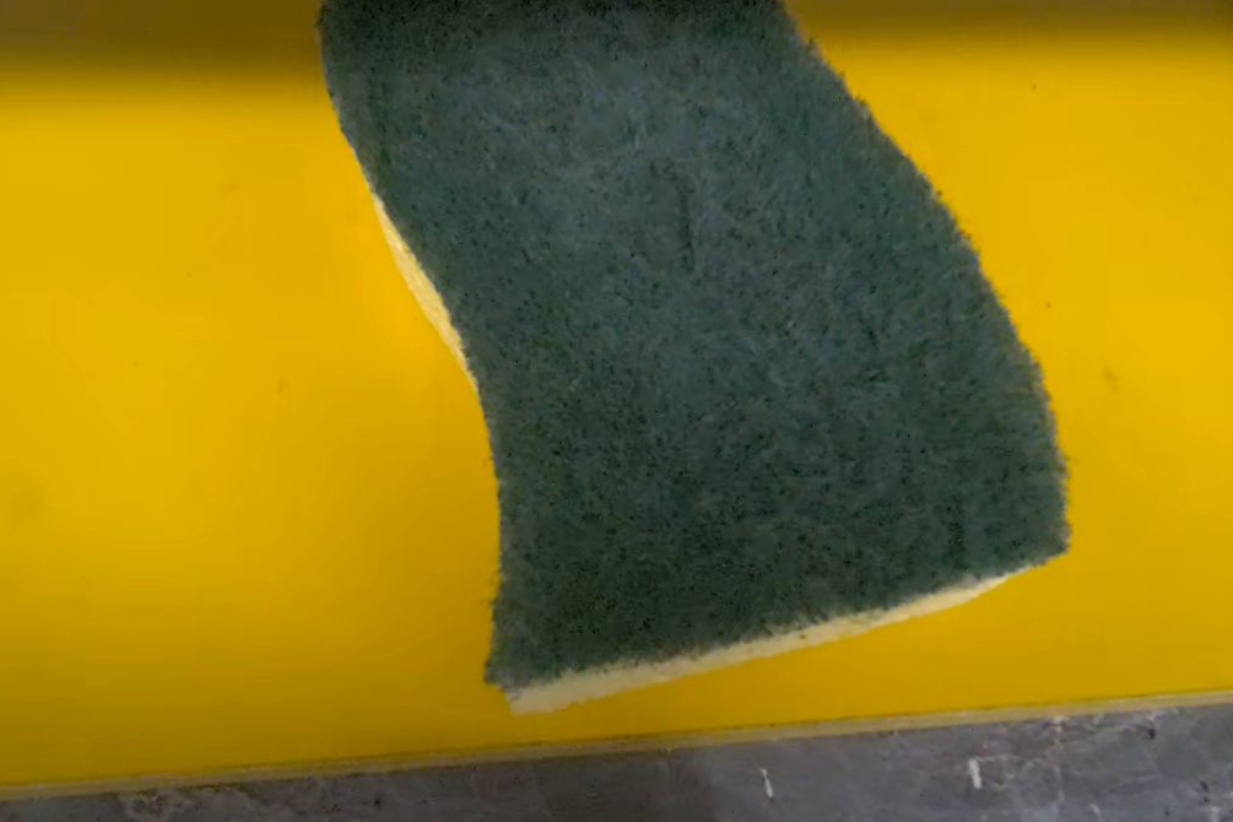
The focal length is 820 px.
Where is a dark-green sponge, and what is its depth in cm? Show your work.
Location: (756, 369)
Endpoints: (442, 322), (931, 190)
Span in pixels = sqrt((931 - 442)^2 + (322 - 190)^2) = 507 px
True span: about 6.3 cm
Depth = focal length * true span / span in pixels = 820 * 6.3 / 507 = 10.2 cm
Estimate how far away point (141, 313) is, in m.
0.12
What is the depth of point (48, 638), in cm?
10.4
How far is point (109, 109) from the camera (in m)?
0.13
